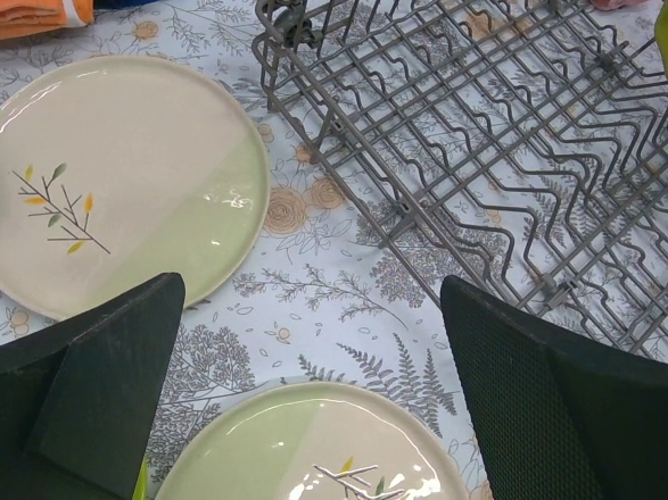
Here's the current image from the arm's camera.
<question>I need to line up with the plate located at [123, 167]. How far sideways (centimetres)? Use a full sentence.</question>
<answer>Laterally, the plate located at [123, 167] lies away from the gripper tips by 13.9 centimetres left.</answer>
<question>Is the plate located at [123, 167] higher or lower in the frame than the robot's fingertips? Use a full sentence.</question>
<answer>The plate located at [123, 167] is higher in the frame.</answer>
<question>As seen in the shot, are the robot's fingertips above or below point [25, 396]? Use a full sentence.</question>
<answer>The robot's fingertips appear above point [25, 396] in the shot.</answer>
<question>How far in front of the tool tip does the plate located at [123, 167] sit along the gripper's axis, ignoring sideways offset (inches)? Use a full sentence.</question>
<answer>Measured along the approach axis, the fingertips are short of the plate located at [123, 167] by 6.4 inches.</answer>
